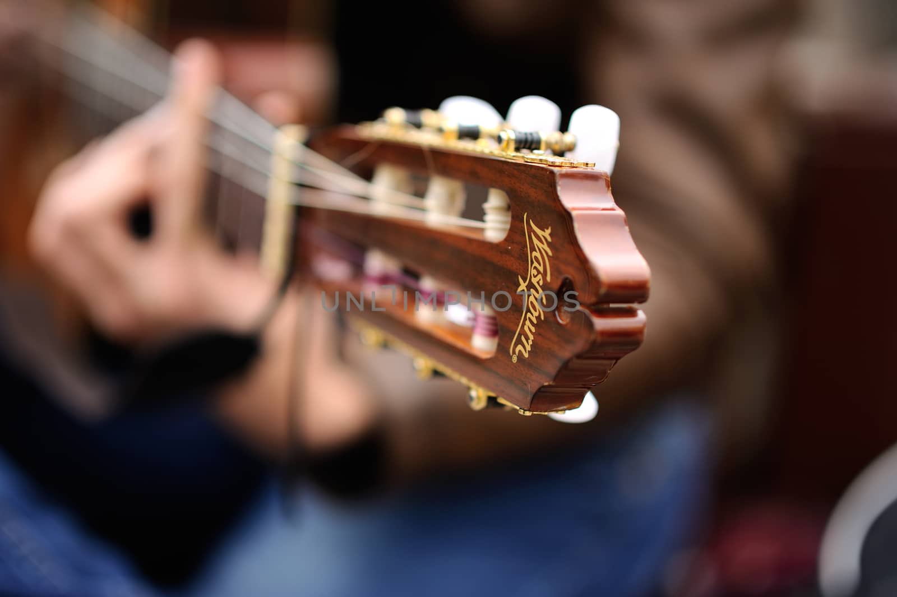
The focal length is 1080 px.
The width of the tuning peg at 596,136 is 1.2 cm.
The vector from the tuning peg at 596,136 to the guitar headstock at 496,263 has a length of 5.0 cm.
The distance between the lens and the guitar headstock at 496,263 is 32.6 cm.
